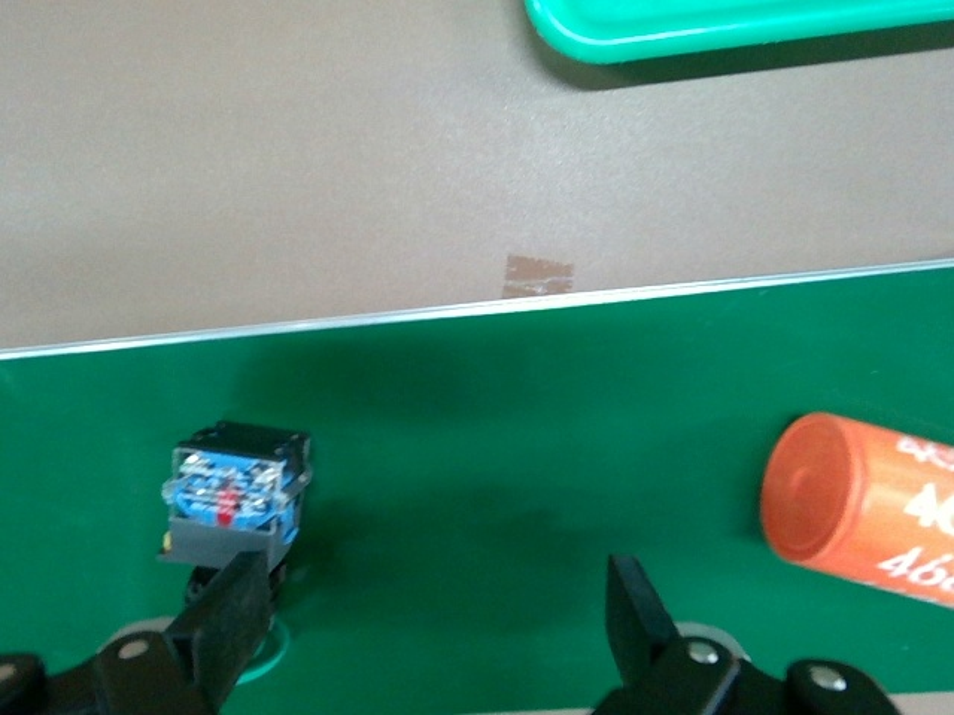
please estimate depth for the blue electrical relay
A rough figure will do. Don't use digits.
seventeen centimetres
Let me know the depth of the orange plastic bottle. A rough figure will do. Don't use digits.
sixteen centimetres
